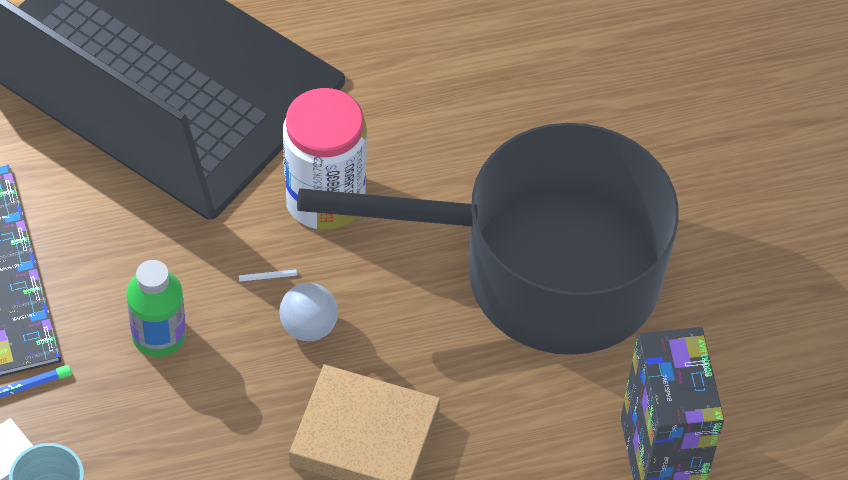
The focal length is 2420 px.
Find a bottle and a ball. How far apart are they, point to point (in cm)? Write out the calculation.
Bottle: pixel (156, 310), depth ≈ 228.8 cm
Ball: pixel (308, 312), depth ≈ 232.6 cm
Gap across the image ≈ 14.2 cm
Depth gap = 232.6 − 228.8 = 3.8 cm
Total distance = √(gap across the image² + depth gap²) = √(14.2² + 3.8²) = 14.7 cm
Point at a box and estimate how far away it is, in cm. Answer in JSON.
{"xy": [671, 407], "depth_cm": 215.8}
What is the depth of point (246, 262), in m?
2.417
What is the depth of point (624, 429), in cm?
231.7
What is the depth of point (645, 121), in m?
2.530
